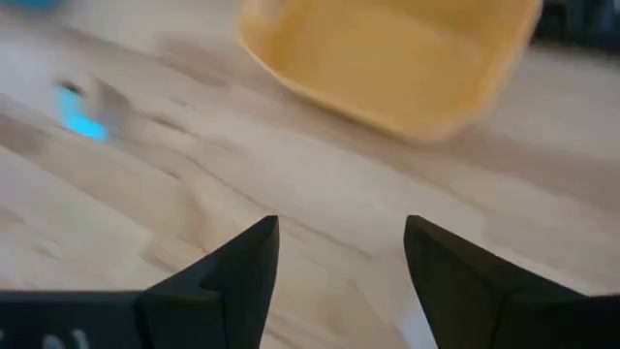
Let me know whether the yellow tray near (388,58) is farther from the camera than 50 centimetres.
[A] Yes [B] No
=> B
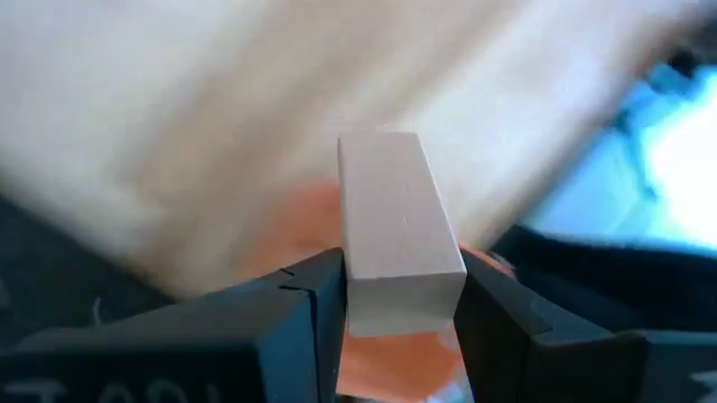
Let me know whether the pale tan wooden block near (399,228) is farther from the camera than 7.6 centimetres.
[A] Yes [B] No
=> A
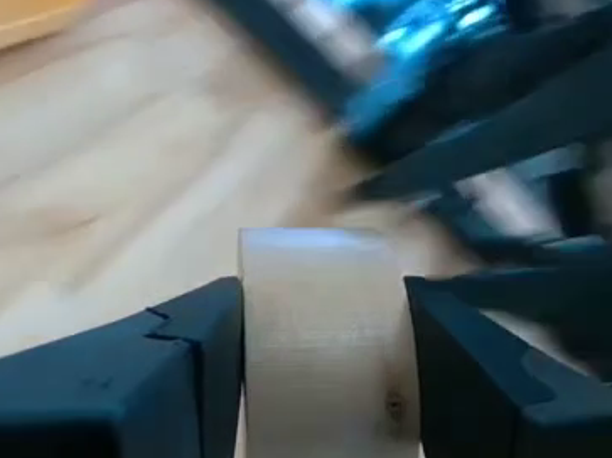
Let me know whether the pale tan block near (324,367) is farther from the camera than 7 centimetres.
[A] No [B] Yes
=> B
